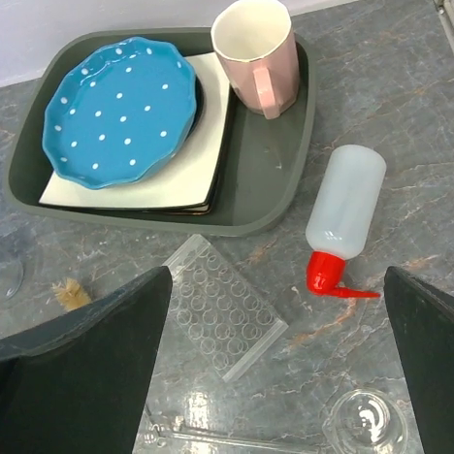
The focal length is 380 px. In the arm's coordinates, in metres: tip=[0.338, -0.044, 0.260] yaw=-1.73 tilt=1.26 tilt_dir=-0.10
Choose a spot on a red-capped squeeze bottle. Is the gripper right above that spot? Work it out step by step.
Red-capped squeeze bottle: pixel (344, 207)
Going straight down, the gripper lands at: (324, 336)
Gap right in the image ≈ 0.029 m
Gap up in the image ≈ 0.111 m
Image right, in the arm's axes = (cos(yaw), sin(yaw)) = (cos(-1.73), sin(-1.73)) = (-0.159, -0.987)
Image up, in the arm's axes = (-sin(yaw), cos(yaw)) = (0.987, -0.159)
Move = gap right · image right + gap up · image up = 0.029 · (-0.159, -0.987) + 0.111 · (0.987, -0.159) = (0.105, -0.046) m
Target = tip + move = (0.338, -0.044) + (0.105, -0.046) = (0.443, -0.090) m
Length of the move = √(0.105² + (-0.046)²) = 0.115 m
Lined up (within 0.02 m)? 0.115 ≥ 0.02, so no
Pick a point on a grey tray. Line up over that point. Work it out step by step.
Grey tray: pixel (265, 152)
Going straight down, the gripper lands at: (324, 336)
Gap right in the image ≈ -0.059 m
Gap up in the image ≈ 0.211 m
Image right, in the arm's axes = (cos(yaw), sin(yaw)) = (cos(-1.73), sin(-1.73)) = (-0.159, -0.987)
Image up, in the arm's axes = (-sin(yaw), cos(yaw)) = (0.987, -0.159)
Move = gap right · image right + gap up · image up = -0.059 · (-0.159, -0.987) + 0.211 · (0.987, -0.159) = (0.218, 0.025) m
Target = tip + move = (0.338, -0.044) + (0.218, 0.025) = (0.556, -0.019) m
Length of the move = √(0.218² + 0.025²) = 0.219 m
Lined up before the move (within 0.02 m)? 0.219 ≥ 0.02, so no
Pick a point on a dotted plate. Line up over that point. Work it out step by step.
Dotted plate: pixel (120, 113)
Going straight down, the gripper lands at: (324, 336)
Gap right in the image ≈ -0.224 m
Gap up in the image ≈ 0.253 m
Image right, in the arm's axes = (cos(yaw), sin(yaw)) = (cos(-1.73), sin(-1.73)) = (-0.159, -0.987)
Image up, in the arm's axes = (-sin(yaw), cos(yaw)) = (0.987, -0.159)
Move = gap right · image right + gap up · image up = -0.224 · (-0.159, -0.987) + 0.253 · (0.987, -0.159) = (0.285, 0.181) m
Target = tip + move = (0.338, -0.044) + (0.285, 0.181) = (0.623, 0.137) m
Length of the move = √(0.285² + 0.181²) = 0.338 m
Lined up before the move (within 0.02 m)? 0.338 ≥ 0.02, so no
